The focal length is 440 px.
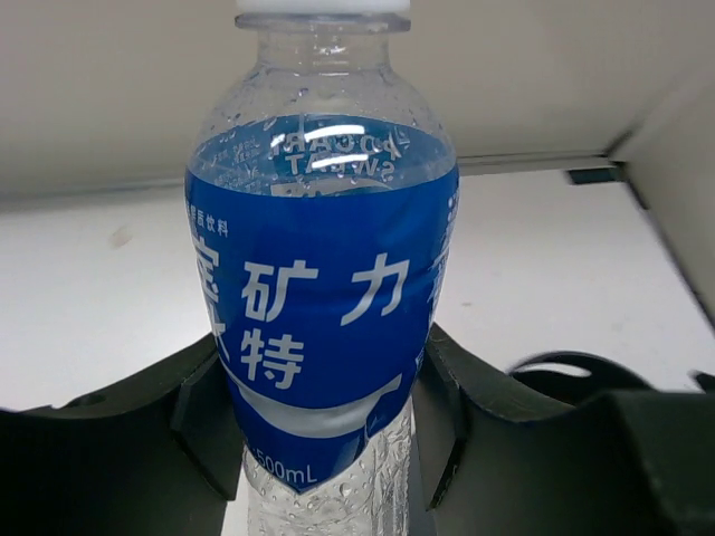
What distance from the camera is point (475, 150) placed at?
0.73 m

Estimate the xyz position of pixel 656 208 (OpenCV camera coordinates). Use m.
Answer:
(0.573, -0.119, 0.809)

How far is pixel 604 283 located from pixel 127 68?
0.70m

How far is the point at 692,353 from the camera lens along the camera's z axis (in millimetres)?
641

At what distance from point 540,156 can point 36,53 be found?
73.0 centimetres

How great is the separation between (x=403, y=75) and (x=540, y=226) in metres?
0.33

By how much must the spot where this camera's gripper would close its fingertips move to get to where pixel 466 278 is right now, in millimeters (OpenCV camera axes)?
(173, -8, 478)

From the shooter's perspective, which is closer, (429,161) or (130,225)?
(429,161)

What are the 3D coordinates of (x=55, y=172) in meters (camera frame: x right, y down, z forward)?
(-0.381, -0.129, 0.563)

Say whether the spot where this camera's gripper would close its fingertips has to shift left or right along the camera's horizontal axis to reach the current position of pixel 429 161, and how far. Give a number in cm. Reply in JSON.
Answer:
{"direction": "right", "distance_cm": 2.0}

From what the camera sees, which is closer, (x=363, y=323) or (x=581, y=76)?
(x=363, y=323)

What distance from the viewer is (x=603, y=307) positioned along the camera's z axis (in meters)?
0.65

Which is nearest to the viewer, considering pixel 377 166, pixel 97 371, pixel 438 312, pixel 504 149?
pixel 377 166

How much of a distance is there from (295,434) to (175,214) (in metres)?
0.55

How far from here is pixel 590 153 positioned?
81.0 cm

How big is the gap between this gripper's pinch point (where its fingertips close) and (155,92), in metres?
0.46

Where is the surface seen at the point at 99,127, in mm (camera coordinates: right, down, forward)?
(-297, -173, 519)

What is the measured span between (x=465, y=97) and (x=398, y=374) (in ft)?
1.99

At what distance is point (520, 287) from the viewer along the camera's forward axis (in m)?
0.64

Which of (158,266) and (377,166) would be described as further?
(158,266)

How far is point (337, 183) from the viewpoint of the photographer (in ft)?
0.24

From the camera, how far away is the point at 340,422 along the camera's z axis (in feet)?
0.31

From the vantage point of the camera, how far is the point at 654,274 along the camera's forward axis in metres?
0.70

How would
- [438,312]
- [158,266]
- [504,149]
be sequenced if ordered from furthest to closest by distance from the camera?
[504,149], [438,312], [158,266]

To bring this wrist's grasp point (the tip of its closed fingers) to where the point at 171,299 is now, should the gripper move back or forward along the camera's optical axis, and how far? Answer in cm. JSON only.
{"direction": "forward", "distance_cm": 38.9}

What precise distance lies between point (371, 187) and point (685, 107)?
89.1 centimetres

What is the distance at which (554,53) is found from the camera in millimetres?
577
